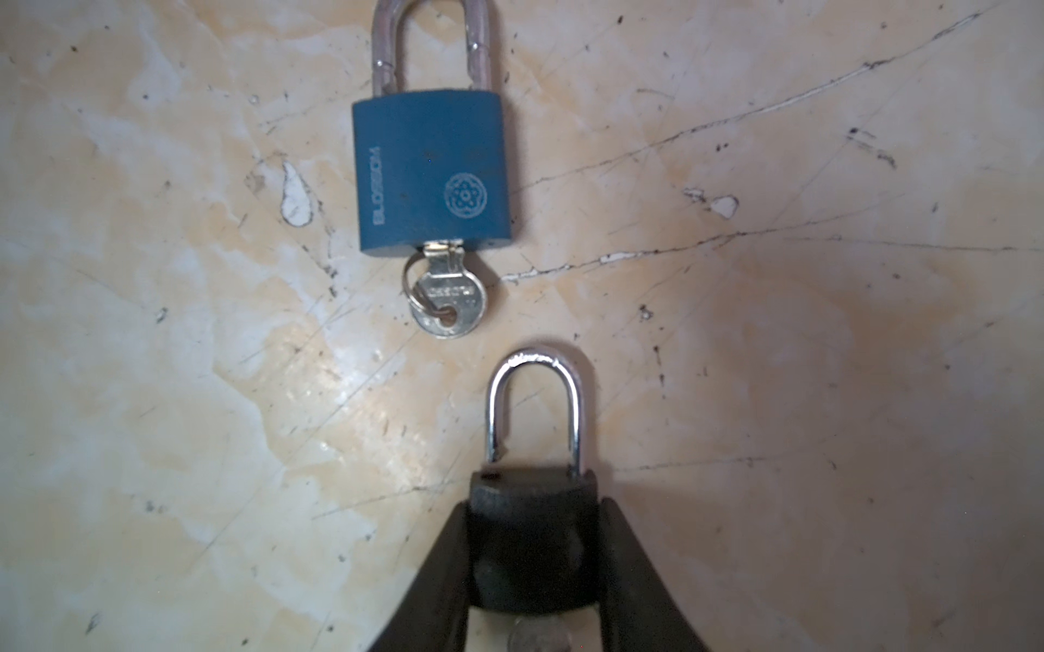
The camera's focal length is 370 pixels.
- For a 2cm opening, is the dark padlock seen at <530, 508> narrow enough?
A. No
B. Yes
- A. No
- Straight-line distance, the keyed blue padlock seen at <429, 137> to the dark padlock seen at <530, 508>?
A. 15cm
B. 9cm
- B. 9cm
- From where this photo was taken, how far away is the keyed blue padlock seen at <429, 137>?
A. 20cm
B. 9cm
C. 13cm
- B. 9cm
